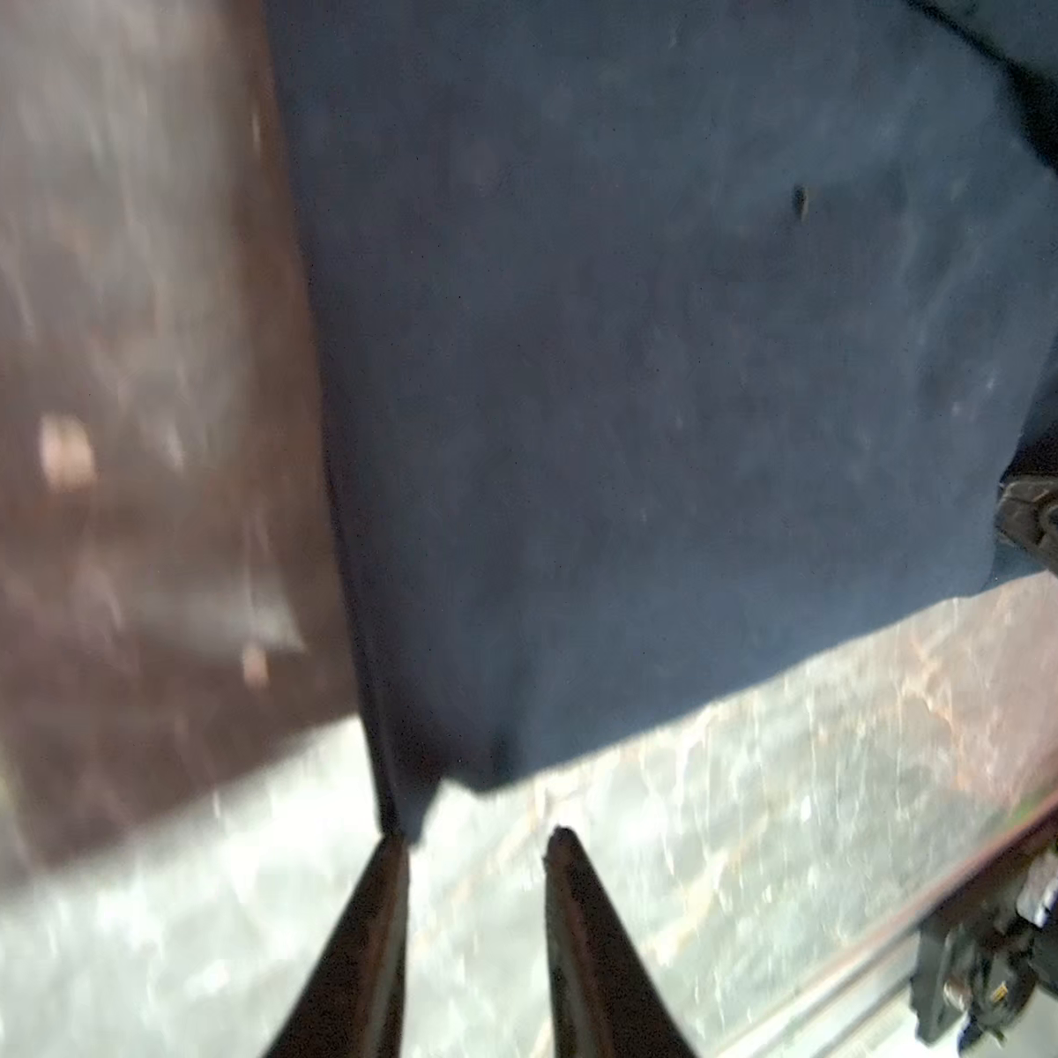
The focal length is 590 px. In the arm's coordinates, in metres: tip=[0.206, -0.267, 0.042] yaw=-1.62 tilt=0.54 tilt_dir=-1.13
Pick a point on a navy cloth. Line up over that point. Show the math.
Navy cloth: at (723, 262)
Where the gripper would land: (394, 749)
Error right in the image ≈ 0.056 m
Error up in the image ≈ 0.090 m
Image right, in the arm's axes = (cos(yaw), sin(yaw)) = (cos(-1.62), sin(-1.62)) = (-0.049, -0.999)
Image up, in the arm's axes = (-sin(yaw), cos(yaw)) = (0.999, -0.049)
Move = error right * image right + error up * image up = 0.056 * (-0.049, -0.999) + 0.090 * (0.999, -0.049) = (0.087, -0.060) m
Goal = tip + move = (0.206, -0.267) + (0.087, -0.060) = (0.293, -0.327) m
Distance to move = sqrt(0.087^2 + (-0.060)^2) = 0.106 m
Lined up to begin with (within 0.02 m)? 0.106 >= 0.02, so no
